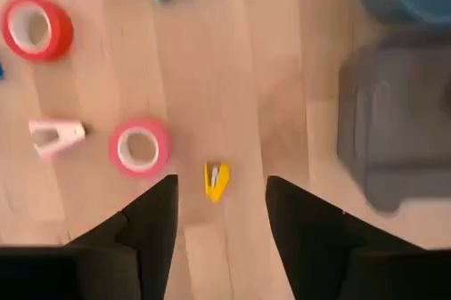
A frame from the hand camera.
Compared with the jaws, is the pink tape on the left or the right?
[a] right
[b] left

b

which closer to fingertip, the yellow stapler or the grey bin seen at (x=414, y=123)
[a] the grey bin
[b] the yellow stapler

b

How far does the arm still need to advance before the fingertips are even with the pink tape?
[a] 19.8 cm
[b] 44.1 cm
[c] 29.6 cm

a

